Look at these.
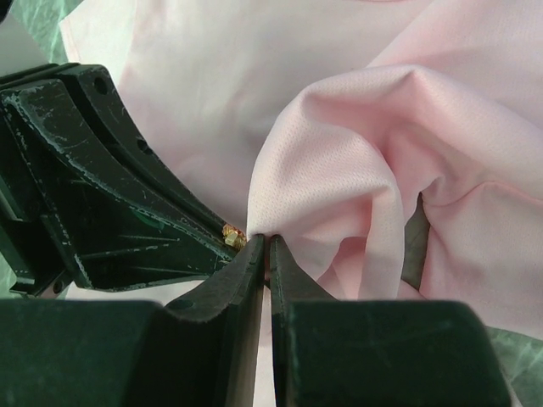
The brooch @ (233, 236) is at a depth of 16.3 cm.
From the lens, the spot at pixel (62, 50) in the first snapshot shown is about 35.8 cm away.
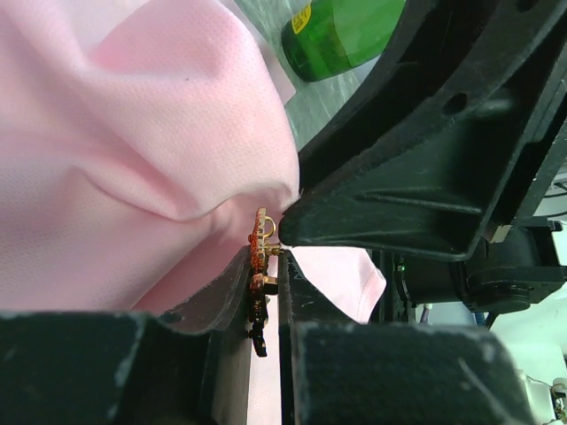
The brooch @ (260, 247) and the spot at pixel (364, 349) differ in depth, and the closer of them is the spot at pixel (364, 349).
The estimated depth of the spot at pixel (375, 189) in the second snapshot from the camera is 12.8 cm.
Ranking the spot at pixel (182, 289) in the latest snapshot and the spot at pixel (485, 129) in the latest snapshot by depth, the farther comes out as the spot at pixel (182, 289) in the latest snapshot.
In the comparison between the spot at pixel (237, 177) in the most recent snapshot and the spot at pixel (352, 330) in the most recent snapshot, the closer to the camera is the spot at pixel (352, 330) in the most recent snapshot.
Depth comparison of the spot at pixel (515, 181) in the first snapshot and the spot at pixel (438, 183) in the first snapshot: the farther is the spot at pixel (438, 183) in the first snapshot.
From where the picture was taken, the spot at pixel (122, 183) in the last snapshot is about 12.7 cm away.
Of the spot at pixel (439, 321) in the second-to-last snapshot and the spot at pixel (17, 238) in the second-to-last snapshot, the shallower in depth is the spot at pixel (439, 321) in the second-to-last snapshot.
